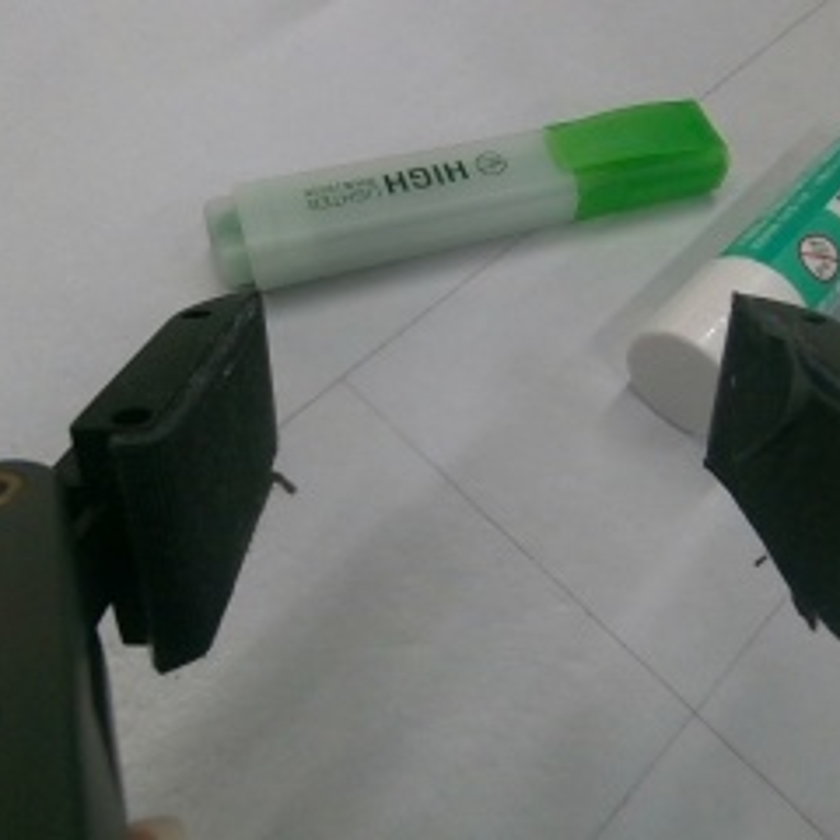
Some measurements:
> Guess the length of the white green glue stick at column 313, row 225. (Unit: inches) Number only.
4.7
